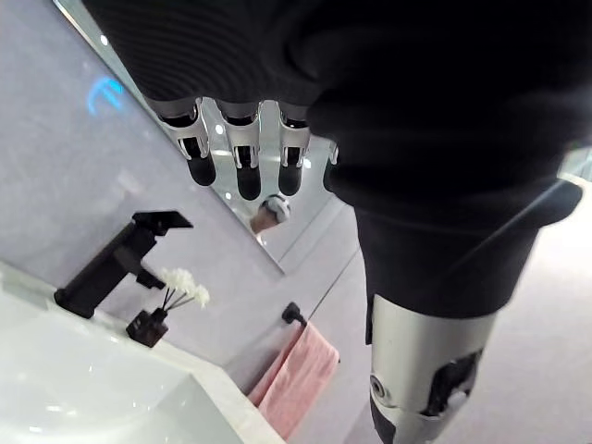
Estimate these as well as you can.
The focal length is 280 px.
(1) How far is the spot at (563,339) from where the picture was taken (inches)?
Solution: 41.2 inches
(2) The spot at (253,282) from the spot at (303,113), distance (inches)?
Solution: 25.3 inches
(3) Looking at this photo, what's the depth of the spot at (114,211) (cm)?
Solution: 47.7 centimetres
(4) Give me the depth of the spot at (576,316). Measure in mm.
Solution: 1043 millimetres
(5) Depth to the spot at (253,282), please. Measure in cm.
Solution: 71.1 centimetres
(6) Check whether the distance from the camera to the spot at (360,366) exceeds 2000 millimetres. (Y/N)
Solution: N
